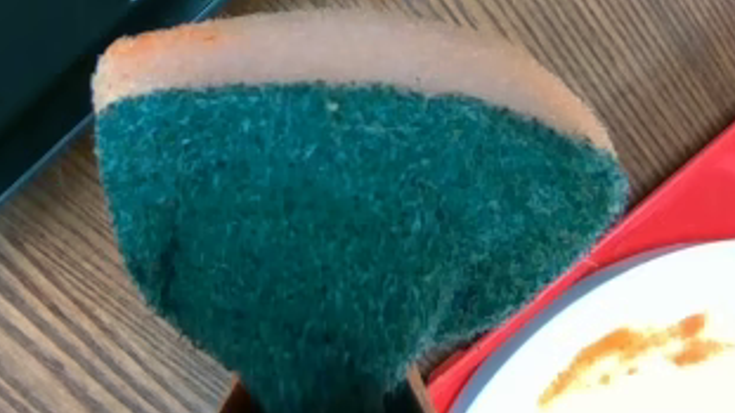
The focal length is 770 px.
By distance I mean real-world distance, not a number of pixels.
Query: How far is point (575, 407) from point (674, 15)?
Result: 12.1 centimeters
Query: Say the depth of point (81, 355).
Result: 20.2 centimeters
Query: quick q: point (478, 407) under 58 centimeters from the cam?
Result: Yes
Query: Estimate depth: point (202, 182).
Result: 7.0 centimeters
Query: Find the depth of point (194, 274).
Result: 7.3 centimeters
Query: Could you check which is nearer to the camera, point (575, 407) or point (206, 168)?
Result: Point (206, 168)
Query: Tell me the distance from the viewpoint to point (674, 15).
Result: 21.9 centimeters
Query: Tell me how far it is between point (194, 274) and point (81, 355).
Result: 14.5 centimeters
